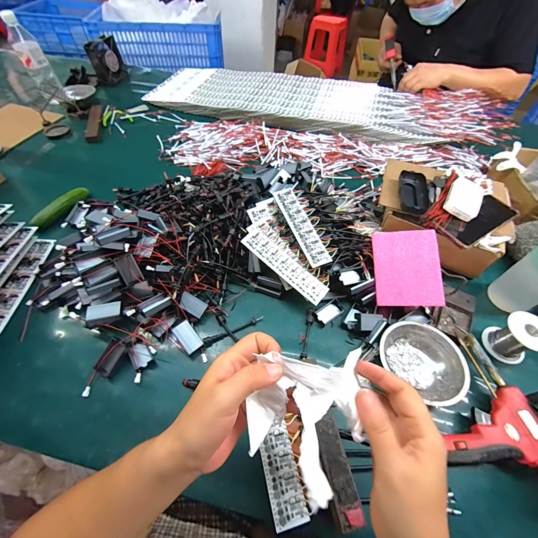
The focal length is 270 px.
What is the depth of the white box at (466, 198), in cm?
50.8
